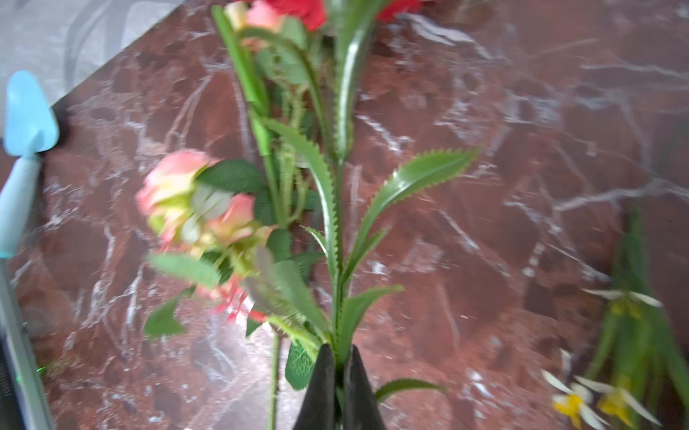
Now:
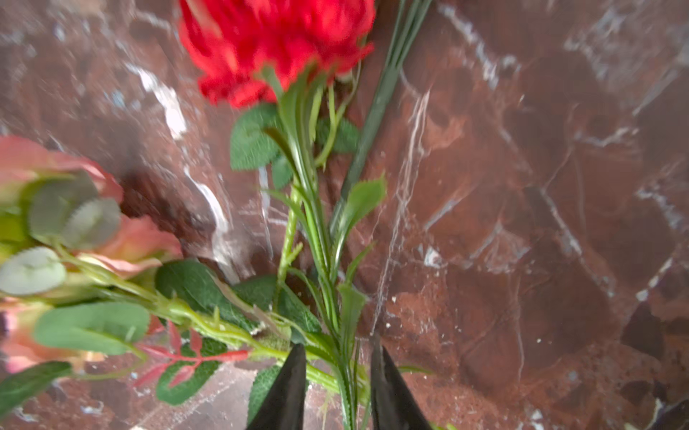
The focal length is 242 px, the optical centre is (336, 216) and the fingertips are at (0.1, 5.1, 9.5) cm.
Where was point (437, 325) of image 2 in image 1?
[390, 315]
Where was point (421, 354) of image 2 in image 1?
[383, 340]
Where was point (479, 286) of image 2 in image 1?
[414, 283]
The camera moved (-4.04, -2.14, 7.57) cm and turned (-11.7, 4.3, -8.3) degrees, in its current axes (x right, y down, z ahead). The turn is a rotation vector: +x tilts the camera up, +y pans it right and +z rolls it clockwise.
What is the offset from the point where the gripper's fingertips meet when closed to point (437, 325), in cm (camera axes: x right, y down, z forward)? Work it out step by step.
Match in image 1: (390, 315)
Lens distortion: small
Corrected for the turn = (390, 315) rotated by (11.7, -4.3, 8.3) degrees = (358, 265)
Parallax in x = 358 - 437 = -79 px
Pixels from centre = 358 - 336 = 22 px
Depth = (focal length · move right - pixels from centre · move ahead) / parallax = (242 · (-4.04) - 22 · 7.57) / (-79) = (-977.68 - 166.54) / (-79) = -1144.22 / (-79) = 14.5 cm
Right of the camera ≈ 6.0 cm
Down from the camera ≈ 6.0 cm
From the fingertips = (right, down, depth) - fingertips = (6.0, 6.0, 14.5) - (0.1, 5.1, 9.5) = (5.9, 0.9, 5.0) cm
Between the fingers? no
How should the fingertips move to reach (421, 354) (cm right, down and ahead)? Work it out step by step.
Match in image 1: (383, 340)
Lens distortion: small
Corrected for the turn = (383, 340) rotated by (11.7, -4.3, 8.3) degrees = (348, 286)
Parallax in x = 348 - 421 = -73 px
Pixels from centre = 348 - 336 = 12 px
Depth = (focal length · move right - pixels from centre · move ahead) / parallax = (242 · (-4.04) - 12 · 7.57) / (-73) = (-977.68 - 90.84) / (-73) = -1068.52 / (-73) = 14.6 cm
Right of the camera ≈ 5.2 cm
Down from the camera ≈ 7.7 cm
From the fingertips = (right, down, depth) - fingertips = (5.2, 7.7, 14.6) - (0.1, 5.1, 9.5) = (5.1, 2.6, 5.1) cm
Between the fingers? no
